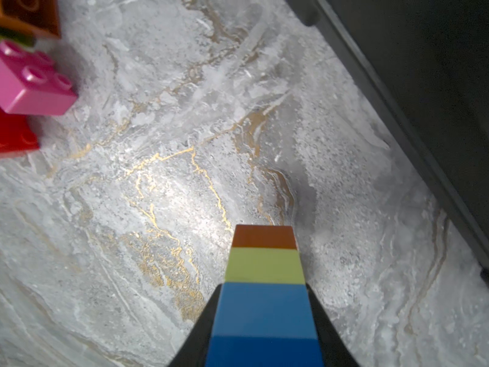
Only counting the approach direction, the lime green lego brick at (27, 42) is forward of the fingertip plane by 9.0 cm.
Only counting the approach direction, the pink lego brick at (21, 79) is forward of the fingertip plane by 6.1 cm.
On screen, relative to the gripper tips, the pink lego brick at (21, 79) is higher.
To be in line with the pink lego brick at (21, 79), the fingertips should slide 13.6 cm to the left.
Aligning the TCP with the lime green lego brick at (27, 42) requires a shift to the left.
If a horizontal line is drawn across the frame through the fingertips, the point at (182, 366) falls below it.
